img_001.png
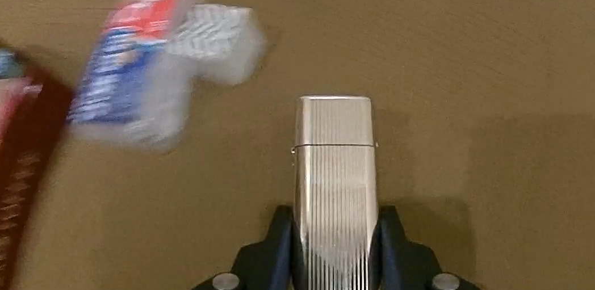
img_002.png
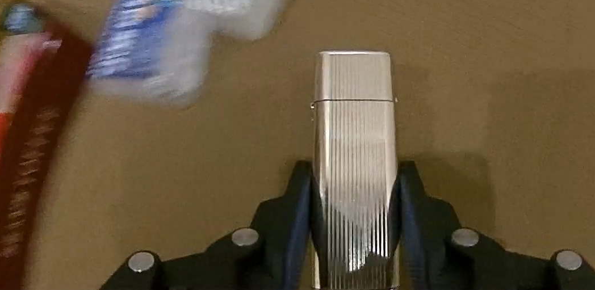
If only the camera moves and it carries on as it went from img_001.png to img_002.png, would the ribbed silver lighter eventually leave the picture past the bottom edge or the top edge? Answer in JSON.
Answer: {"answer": "the top edge"}
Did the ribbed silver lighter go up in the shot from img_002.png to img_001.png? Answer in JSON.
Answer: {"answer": "no"}
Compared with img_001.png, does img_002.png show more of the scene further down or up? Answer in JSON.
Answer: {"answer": "down"}
